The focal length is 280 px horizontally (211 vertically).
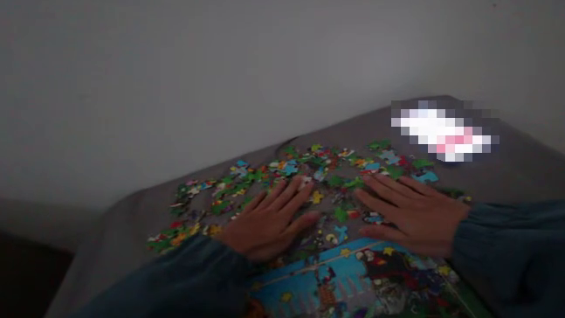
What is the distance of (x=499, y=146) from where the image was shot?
33.9 centimetres

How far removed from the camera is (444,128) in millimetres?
392

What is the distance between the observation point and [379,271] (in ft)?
0.966

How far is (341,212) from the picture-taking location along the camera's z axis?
372 millimetres

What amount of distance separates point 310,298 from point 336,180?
19.4 centimetres

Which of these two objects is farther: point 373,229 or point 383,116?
point 383,116

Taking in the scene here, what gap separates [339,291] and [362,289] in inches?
0.96

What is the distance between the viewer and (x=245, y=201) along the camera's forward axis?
455 millimetres

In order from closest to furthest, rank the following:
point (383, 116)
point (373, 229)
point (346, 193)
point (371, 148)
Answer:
1. point (373, 229)
2. point (346, 193)
3. point (371, 148)
4. point (383, 116)

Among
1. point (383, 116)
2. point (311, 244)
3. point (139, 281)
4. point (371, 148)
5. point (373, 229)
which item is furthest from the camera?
point (383, 116)

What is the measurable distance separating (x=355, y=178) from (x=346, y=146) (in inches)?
3.63

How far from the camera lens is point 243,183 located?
491mm

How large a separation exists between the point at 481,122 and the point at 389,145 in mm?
136

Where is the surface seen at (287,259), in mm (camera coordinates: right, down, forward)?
(8, 159, 353)

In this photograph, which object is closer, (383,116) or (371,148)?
(371,148)

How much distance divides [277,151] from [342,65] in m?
0.283

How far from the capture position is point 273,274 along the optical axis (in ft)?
1.129

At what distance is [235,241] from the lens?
0.354 metres

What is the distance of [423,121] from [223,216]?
0.369m

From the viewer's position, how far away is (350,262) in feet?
1.035

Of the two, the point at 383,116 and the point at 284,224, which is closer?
the point at 284,224

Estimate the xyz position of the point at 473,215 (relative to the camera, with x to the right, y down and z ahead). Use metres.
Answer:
(0.172, 0.068, 0.238)

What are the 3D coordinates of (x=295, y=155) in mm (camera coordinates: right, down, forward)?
(25, -10, 497)
